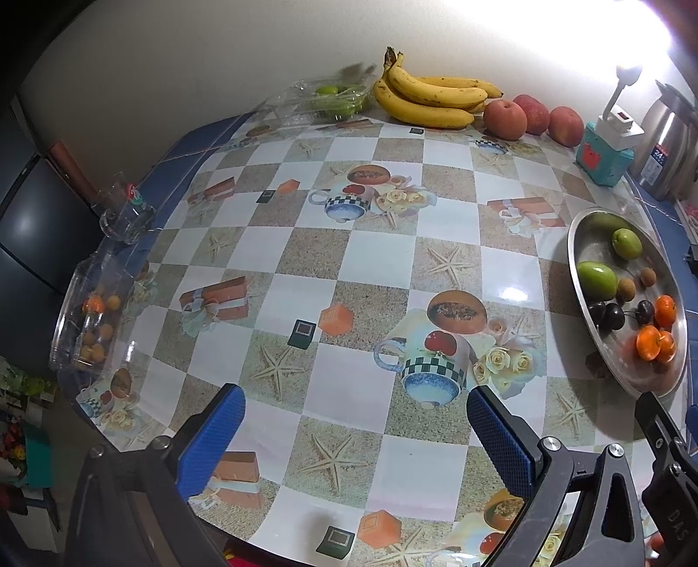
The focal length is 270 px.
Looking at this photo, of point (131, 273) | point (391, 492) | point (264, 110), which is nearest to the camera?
point (391, 492)

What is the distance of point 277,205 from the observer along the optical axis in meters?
0.307

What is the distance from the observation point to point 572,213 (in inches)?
9.52

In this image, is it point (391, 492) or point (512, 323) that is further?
point (512, 323)

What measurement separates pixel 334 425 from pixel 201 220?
0.323 m

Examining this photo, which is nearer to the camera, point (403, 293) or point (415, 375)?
point (415, 375)

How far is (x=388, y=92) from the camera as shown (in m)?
0.330

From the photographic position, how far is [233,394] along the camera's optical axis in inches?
3.76

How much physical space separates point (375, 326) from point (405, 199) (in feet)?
0.501

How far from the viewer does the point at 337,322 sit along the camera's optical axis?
230mm

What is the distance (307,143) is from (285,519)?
469 mm

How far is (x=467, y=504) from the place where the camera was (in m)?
0.148

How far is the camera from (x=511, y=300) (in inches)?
8.47

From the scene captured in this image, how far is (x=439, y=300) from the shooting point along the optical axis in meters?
0.226

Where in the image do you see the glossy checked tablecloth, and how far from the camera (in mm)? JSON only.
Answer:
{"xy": [380, 257], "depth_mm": 252}

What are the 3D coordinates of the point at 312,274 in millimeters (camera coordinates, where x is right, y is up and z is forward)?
(-40, 32, 256)

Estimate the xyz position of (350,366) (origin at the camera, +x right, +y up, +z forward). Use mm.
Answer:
(-2, -48, 212)

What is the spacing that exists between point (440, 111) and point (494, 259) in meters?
0.266
